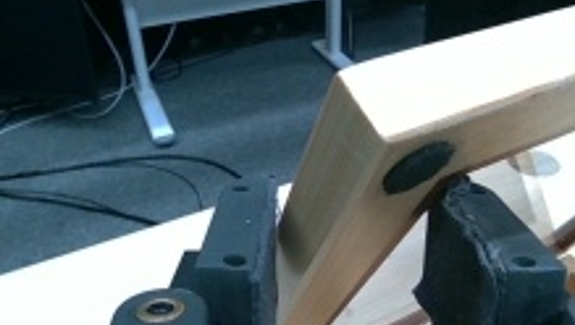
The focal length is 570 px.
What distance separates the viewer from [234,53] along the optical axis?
7.864 ft

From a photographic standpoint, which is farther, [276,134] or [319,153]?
[276,134]

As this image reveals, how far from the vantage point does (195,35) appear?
2.373 meters

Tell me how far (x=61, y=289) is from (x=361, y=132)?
0.414 m

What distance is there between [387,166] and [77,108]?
2.091m

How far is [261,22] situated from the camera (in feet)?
8.186

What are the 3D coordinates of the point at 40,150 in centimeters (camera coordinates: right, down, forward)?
(-76.6, -3.5, 179.9)

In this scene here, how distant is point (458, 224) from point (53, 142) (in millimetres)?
1903

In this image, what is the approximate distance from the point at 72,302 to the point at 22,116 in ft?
5.749

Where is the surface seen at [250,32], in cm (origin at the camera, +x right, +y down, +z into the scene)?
(-15.5, -55.5, 248.5)

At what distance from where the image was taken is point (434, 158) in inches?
3.14

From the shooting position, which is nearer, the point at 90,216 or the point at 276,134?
the point at 90,216

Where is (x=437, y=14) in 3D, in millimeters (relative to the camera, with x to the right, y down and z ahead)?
(451, -444, 1725)

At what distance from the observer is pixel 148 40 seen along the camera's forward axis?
2.116 m

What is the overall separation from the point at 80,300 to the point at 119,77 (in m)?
1.779

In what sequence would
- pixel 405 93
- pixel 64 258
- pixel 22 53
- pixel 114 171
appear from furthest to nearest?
pixel 22 53 > pixel 114 171 > pixel 64 258 > pixel 405 93

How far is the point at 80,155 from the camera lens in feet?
5.795

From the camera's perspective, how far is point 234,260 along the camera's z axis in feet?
0.260

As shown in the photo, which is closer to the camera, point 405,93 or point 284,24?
point 405,93

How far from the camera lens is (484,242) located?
7.9 cm

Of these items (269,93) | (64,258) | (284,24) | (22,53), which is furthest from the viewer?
(284,24)

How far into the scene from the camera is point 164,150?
177.1cm

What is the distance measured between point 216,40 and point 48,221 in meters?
1.184
